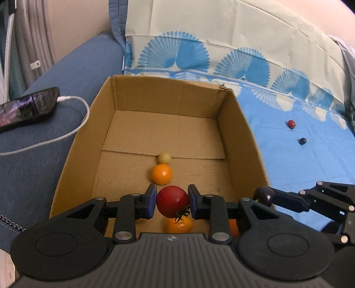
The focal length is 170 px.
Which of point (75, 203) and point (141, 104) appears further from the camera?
point (141, 104)

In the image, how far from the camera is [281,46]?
0.503 m

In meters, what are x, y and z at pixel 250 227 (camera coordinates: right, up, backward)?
(0.036, -0.037, -0.065)

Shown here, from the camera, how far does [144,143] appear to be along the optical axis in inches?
13.76

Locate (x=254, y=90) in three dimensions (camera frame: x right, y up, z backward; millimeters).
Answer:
(338, 239, -605)

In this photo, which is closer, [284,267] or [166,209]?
[284,267]

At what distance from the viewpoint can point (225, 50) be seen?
20.97 inches

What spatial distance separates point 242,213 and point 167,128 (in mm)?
316

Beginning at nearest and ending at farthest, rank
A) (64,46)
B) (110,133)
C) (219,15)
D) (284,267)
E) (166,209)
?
(284,267) < (166,209) < (110,133) < (219,15) < (64,46)

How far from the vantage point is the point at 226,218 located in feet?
0.245

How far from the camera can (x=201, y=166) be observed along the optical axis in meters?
0.333

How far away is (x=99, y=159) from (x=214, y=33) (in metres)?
0.571

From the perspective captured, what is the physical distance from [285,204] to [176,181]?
0.661 feet

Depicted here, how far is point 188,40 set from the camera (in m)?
0.512

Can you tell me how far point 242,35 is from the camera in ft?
1.614

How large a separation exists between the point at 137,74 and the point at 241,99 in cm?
40.3

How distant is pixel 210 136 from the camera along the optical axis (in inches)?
15.17
